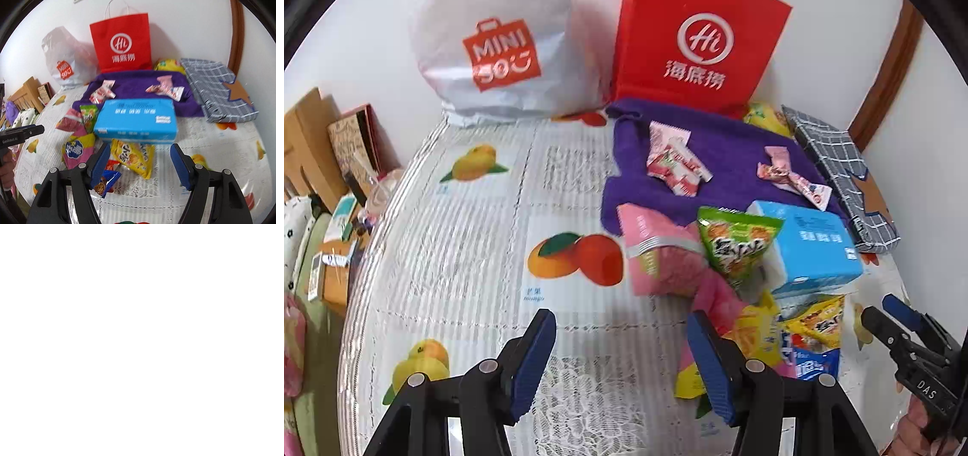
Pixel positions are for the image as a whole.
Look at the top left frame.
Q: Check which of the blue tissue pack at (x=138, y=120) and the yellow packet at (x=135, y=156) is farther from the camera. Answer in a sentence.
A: The blue tissue pack is the more distant one.
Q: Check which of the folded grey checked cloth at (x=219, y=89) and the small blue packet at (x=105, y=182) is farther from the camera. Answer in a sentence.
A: The folded grey checked cloth is the more distant one.
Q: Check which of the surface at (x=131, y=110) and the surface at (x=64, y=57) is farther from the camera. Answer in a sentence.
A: The surface at (x=64, y=57) is the more distant one.
